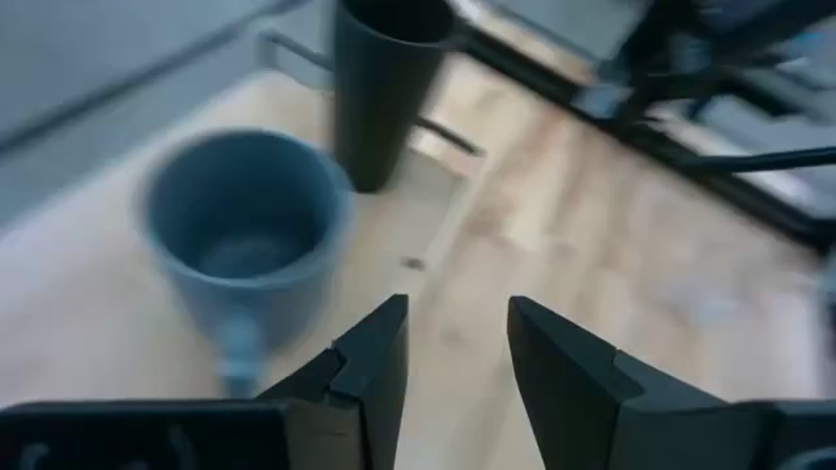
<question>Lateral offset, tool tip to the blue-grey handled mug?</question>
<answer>0.101m to the left to line up with the blue-grey handled mug.</answer>
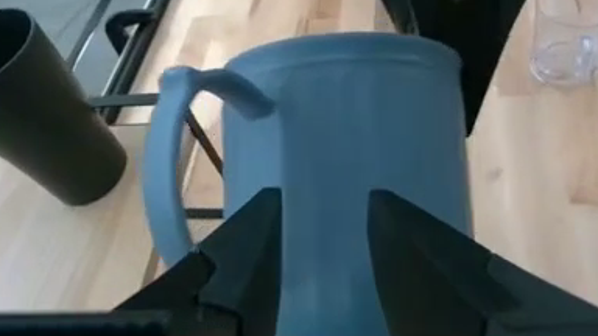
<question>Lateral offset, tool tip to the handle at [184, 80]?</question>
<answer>0.034m to the left to line up with the handle at [184, 80].</answer>
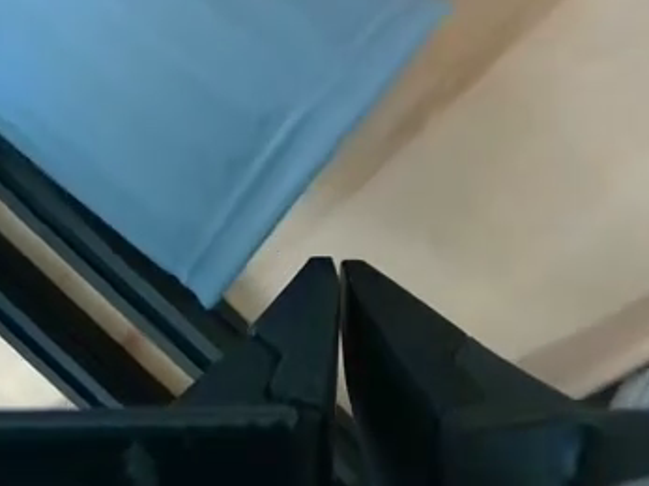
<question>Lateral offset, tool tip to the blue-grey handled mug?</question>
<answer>0.029m to the left to line up with the blue-grey handled mug.</answer>
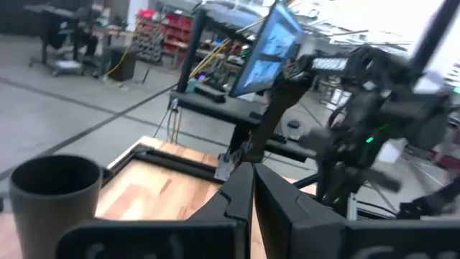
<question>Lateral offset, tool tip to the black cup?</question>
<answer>0.207m to the left to line up with the black cup.</answer>
